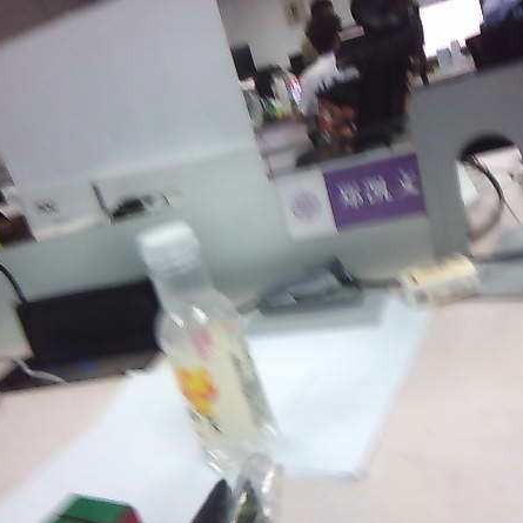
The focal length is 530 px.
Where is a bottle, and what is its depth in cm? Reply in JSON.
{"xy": [199, 328], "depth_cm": 39.1}
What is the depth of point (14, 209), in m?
1.136
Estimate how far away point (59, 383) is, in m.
0.693
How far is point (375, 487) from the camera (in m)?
0.376
